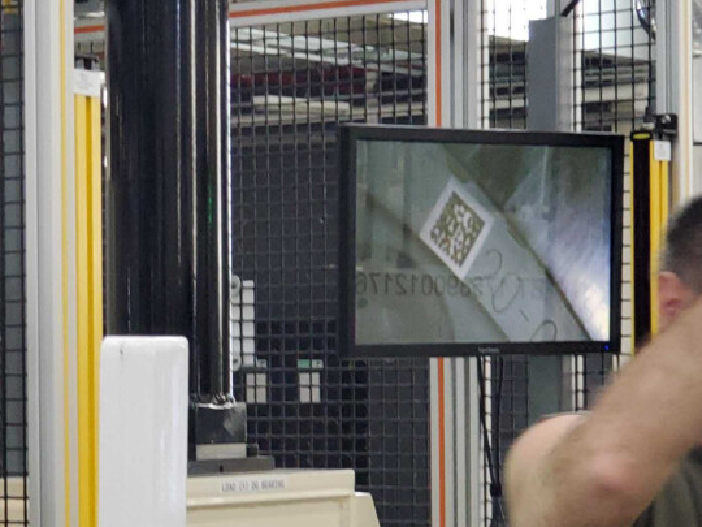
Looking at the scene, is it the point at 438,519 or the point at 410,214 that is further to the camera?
the point at 438,519

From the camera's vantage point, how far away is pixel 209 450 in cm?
354

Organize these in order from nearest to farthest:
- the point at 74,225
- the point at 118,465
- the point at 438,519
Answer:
1. the point at 118,465
2. the point at 74,225
3. the point at 438,519

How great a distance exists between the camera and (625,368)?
2.28 meters

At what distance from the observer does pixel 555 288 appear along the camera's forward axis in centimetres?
401

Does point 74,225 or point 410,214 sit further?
point 410,214

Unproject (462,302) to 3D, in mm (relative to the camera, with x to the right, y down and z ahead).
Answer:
(212, 76, 3856)

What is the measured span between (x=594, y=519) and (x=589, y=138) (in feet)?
6.12

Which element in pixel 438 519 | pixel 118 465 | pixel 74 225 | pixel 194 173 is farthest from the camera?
pixel 438 519

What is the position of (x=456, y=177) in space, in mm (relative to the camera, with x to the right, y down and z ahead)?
(200, -163, 3831)

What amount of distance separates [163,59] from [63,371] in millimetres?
818

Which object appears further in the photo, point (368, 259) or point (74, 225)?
point (368, 259)

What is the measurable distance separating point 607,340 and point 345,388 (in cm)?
135

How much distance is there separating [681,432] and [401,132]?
163 centimetres

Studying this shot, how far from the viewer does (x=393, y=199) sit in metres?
3.74

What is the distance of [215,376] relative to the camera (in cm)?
367

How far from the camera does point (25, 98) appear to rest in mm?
3018

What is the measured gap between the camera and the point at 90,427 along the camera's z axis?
119 inches

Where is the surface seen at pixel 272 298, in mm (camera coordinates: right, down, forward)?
(-205, 91, 5145)

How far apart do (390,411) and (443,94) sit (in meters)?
0.83

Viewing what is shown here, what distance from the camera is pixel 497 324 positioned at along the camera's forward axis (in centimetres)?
392

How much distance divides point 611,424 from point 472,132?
1667 mm

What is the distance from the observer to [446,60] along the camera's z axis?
511 centimetres
